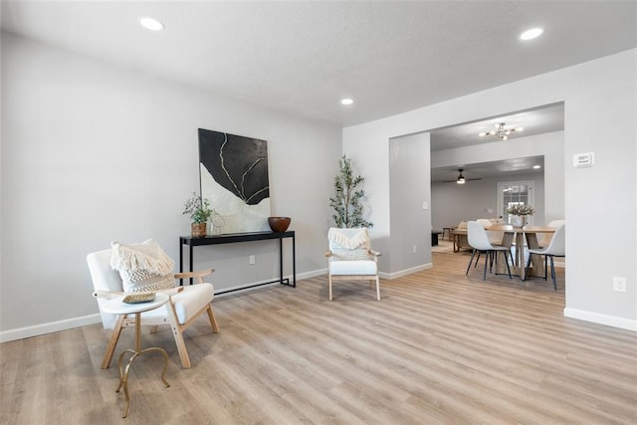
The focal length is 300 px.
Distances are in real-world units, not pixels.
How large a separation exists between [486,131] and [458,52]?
355 centimetres

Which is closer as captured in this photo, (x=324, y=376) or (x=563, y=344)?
(x=324, y=376)

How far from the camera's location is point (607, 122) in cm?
272

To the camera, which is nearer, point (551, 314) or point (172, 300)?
point (172, 300)

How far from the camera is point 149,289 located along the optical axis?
2.38 metres

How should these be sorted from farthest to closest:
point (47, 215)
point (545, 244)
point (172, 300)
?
point (545, 244) > point (47, 215) > point (172, 300)

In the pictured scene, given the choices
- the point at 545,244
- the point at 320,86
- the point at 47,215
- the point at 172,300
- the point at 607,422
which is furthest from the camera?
the point at 545,244

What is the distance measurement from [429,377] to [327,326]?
106 centimetres

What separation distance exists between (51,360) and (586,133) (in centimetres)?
479

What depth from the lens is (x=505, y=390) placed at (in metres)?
1.76

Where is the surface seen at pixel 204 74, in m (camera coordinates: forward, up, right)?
(3.14, 1.43, -1.17)

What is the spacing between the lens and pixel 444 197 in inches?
456

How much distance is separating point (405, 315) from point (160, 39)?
3321mm

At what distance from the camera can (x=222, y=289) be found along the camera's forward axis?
12.4 ft

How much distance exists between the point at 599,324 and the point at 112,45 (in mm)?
4946

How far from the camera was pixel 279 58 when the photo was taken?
2.81 meters

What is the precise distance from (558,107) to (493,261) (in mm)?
2585

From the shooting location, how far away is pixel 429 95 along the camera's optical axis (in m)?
3.69

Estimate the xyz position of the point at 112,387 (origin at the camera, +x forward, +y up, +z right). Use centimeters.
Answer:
(184, -106, -124)

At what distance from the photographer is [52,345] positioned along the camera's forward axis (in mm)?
2416

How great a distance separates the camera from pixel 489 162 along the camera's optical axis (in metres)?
6.83

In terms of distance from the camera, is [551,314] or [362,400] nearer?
[362,400]

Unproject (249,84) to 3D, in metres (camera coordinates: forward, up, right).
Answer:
(3.40, 1.43, -0.77)
